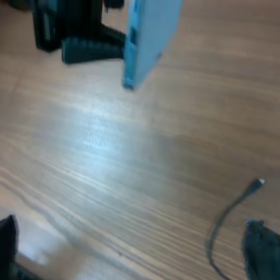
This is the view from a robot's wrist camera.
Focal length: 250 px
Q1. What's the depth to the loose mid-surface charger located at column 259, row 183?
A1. About 43.8 cm from the camera.

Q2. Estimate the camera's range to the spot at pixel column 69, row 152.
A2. About 56.5 cm from the camera.

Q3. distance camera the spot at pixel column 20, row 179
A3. The depth is 58.0 cm.

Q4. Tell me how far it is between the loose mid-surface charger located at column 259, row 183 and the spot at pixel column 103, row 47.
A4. Roughly 35.8 cm in a straight line.

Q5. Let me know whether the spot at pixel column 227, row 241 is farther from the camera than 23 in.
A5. No

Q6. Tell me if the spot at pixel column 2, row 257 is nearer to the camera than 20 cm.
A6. Yes

